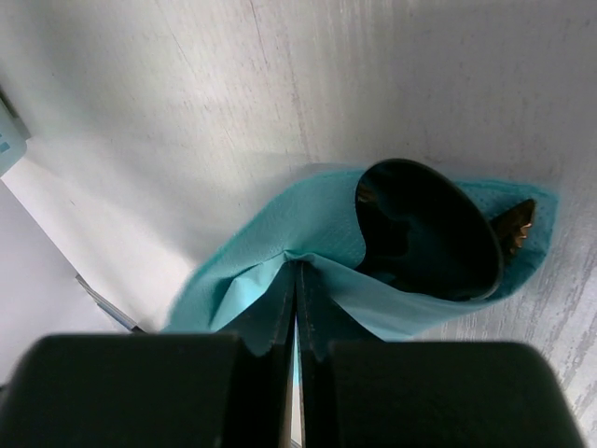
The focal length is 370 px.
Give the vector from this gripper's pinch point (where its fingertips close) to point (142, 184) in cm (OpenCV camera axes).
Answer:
(-8.8, -4.3, 5.7)

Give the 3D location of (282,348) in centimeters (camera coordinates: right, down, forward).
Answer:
(-0.3, 2.2, 6.8)

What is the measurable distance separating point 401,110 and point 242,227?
0.091m

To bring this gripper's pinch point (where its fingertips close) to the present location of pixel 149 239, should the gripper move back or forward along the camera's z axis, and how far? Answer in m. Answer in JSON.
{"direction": "forward", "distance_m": 0.112}

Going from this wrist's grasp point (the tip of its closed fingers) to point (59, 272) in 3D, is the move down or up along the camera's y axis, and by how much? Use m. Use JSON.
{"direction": "down", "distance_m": 0.064}

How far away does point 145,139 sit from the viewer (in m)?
0.170

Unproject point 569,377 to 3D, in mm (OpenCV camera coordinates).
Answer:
(78, 43, 104)

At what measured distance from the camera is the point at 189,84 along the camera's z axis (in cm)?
12.5

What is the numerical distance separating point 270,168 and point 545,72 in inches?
3.29

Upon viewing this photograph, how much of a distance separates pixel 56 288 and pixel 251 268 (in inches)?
26.95

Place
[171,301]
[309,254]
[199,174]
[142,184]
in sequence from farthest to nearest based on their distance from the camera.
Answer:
1. [171,301]
2. [142,184]
3. [199,174]
4. [309,254]

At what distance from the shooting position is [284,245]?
0.471 ft

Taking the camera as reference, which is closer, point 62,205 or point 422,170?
point 422,170

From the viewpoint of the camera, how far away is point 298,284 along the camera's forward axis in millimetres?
117

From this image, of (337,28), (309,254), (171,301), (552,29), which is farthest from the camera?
(171,301)

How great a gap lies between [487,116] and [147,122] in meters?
0.138

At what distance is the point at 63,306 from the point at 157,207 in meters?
0.642

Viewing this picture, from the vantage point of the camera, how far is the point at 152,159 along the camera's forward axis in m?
0.178

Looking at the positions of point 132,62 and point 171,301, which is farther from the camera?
point 171,301

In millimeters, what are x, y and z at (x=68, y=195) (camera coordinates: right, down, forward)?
(-212, -31, 331)

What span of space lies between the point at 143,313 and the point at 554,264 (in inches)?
19.30

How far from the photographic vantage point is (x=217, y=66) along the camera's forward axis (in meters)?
0.111

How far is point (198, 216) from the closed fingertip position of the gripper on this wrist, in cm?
6.8

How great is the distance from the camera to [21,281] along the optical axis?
2.075 ft

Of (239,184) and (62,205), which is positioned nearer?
(239,184)

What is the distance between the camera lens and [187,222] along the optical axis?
0.661 feet

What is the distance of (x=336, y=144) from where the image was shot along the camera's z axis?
0.102 meters
